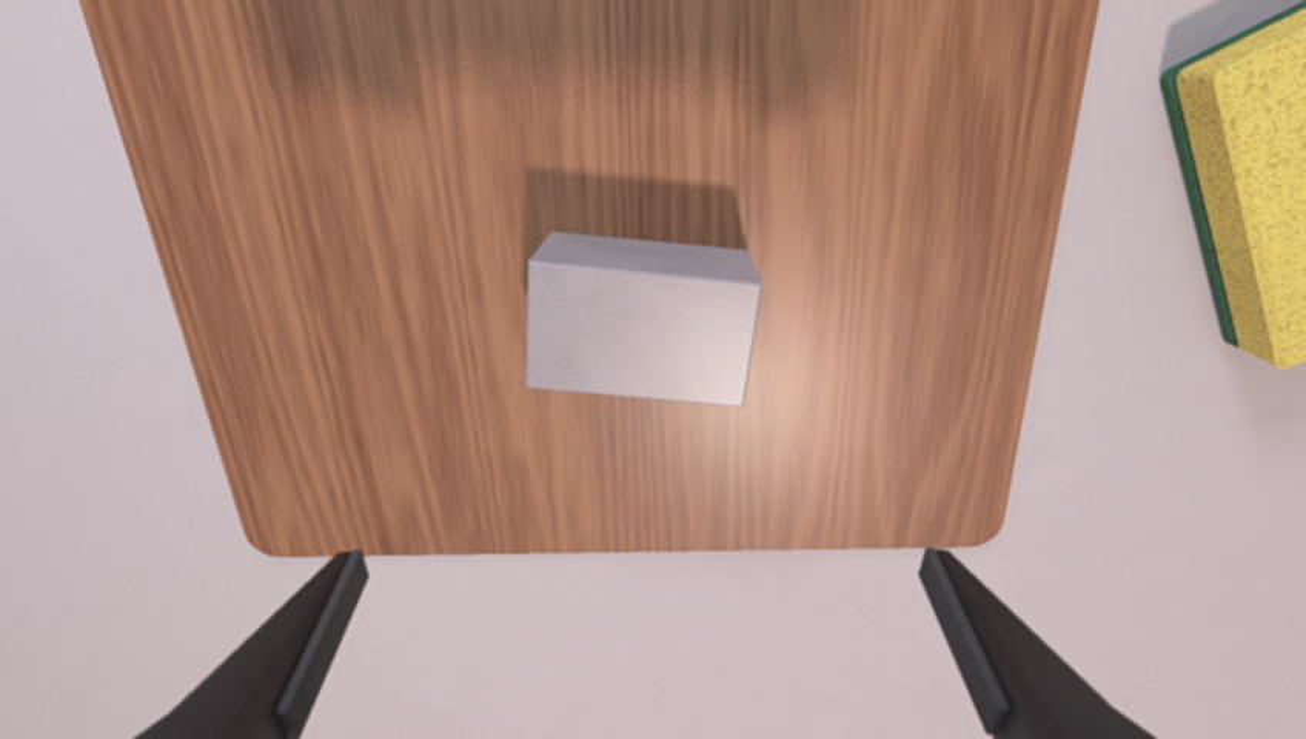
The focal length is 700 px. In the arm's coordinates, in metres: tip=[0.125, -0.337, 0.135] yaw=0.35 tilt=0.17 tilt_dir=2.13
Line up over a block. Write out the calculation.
Block: pixel (641, 319)
Going straight down, the gripper lands at: (655, 364)
Gap right in the picture ≈ -0.004 m
Gap up in the picture ≈ 0.012 m
Picture right, in the arm's axes = (cos(yaw), sin(yaw)) = (cos(0.35), sin(0.35)) = (0.939, 0.343)
Picture up, in the arm's axes = (-sin(yaw), cos(yaw)) = (-0.343, 0.939)
Move = gap right × picture right + gap up × picture up = -0.004 × (0.939, 0.343) + 0.012 × (-0.343, 0.939) = (-0.008, 0.010) m
Goal = tip + move = (0.125, -0.337) + (-0.008, 0.010) = (0.117, -0.327) m
Distance to move = √((-0.008)² + 0.010²) = 0.013 m
Lined up to begin with (within 0.02 m)? 0.013 < 0.02, so yes
